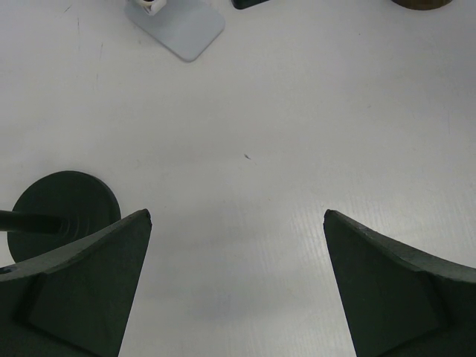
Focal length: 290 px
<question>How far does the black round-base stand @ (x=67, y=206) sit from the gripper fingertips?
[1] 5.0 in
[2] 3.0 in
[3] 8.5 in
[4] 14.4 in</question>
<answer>3</answer>
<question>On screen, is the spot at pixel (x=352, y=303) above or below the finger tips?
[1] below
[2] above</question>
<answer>1</answer>
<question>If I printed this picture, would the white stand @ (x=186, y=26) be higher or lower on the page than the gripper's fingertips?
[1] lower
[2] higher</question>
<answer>2</answer>
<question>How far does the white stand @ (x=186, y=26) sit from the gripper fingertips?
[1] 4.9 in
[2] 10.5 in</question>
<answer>2</answer>
